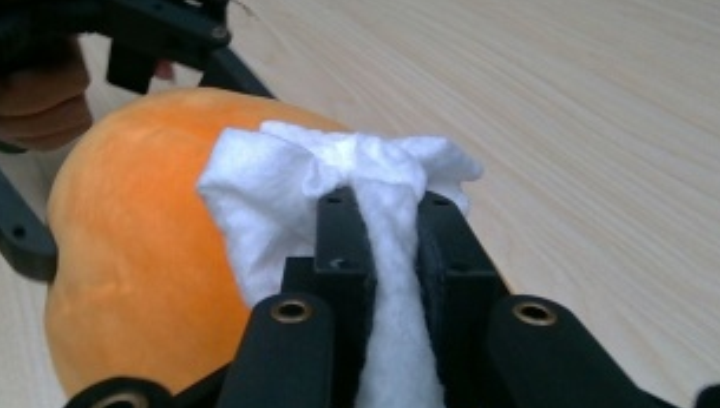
Checking: how far is the point at (208, 279) from my camera right now? No need to be exact. -> roughly 10 centimetres
Checking: how far is the white wipe at (341, 159) from my camera right now? No need to be exact. -> roughly 10 centimetres
Checking: how far is the point at (31, 182) from my camera right now? No need to be exact. -> roughly 27 centimetres
Checking: how far is the point at (631, 187) from my camera right now? No need to be exact. -> roughly 27 centimetres
Checking: how far is the point at (105, 208) from my camera right now? No need to be exact. -> roughly 11 centimetres
Checking: how far is the point at (475, 376) from my camera right now? No need to be exact. -> roughly 7 centimetres
Guess how far the point at (350, 76) is from the lens. No need to be exact. -> roughly 33 centimetres
Guess how far the point at (270, 53) is from the lens. No need to be exact. -> roughly 35 centimetres
